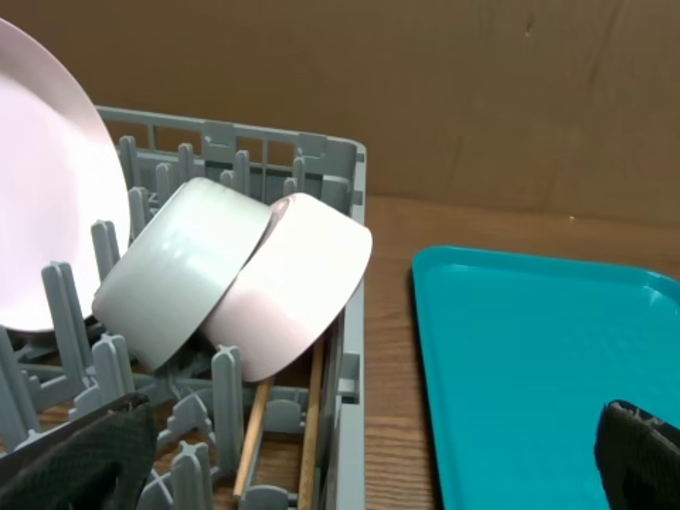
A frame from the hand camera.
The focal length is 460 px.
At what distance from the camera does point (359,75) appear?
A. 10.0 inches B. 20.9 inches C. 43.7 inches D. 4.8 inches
B

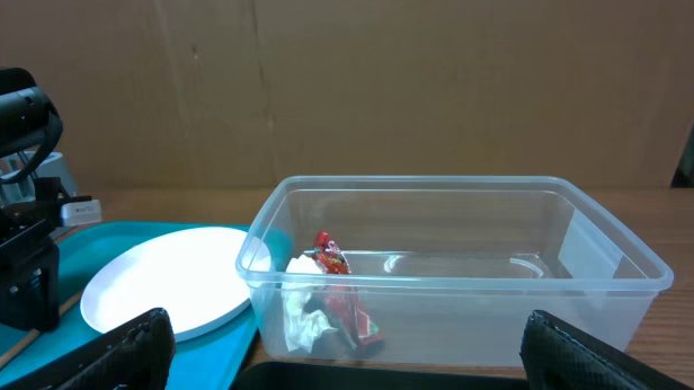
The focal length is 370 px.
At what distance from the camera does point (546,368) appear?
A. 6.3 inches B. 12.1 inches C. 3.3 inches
C

